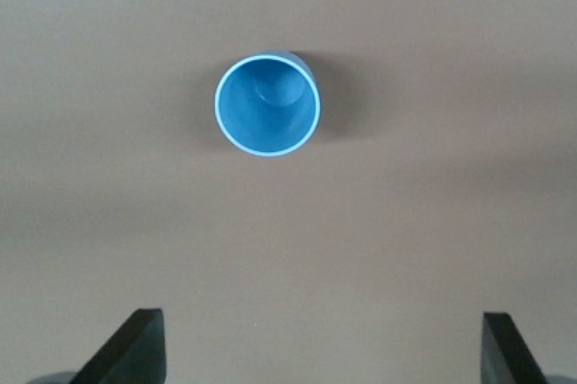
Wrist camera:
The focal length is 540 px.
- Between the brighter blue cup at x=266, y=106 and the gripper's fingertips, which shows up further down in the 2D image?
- the gripper's fingertips
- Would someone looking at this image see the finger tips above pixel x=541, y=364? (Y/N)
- Y
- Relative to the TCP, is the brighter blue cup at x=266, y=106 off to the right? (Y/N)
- N
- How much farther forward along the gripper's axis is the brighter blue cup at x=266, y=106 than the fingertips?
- around 0.347m
